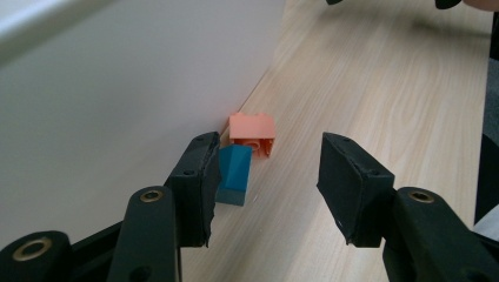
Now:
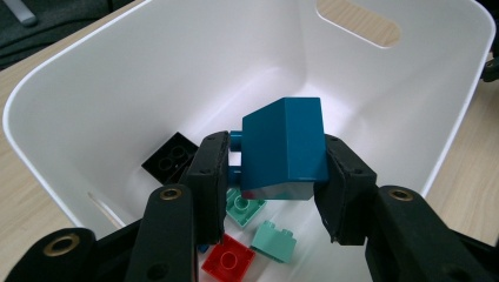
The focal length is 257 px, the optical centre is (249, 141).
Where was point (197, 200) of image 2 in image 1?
on the gripper
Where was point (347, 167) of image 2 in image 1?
on the gripper
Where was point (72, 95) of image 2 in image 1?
out of view
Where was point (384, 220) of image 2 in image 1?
on the gripper
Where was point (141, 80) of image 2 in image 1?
out of view
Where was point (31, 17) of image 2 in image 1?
out of view
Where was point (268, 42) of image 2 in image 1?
out of view
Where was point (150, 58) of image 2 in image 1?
out of view
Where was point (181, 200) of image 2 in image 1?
on the gripper
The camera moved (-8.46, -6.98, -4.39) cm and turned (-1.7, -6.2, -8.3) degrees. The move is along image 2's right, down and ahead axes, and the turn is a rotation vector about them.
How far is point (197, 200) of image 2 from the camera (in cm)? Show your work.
Match in image 1: it moves with the camera, so can't triangulate
Depth ~ 7.7 cm
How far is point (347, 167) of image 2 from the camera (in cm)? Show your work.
Match in image 1: it moves with the camera, so can't triangulate
Depth ~ 7.7 cm
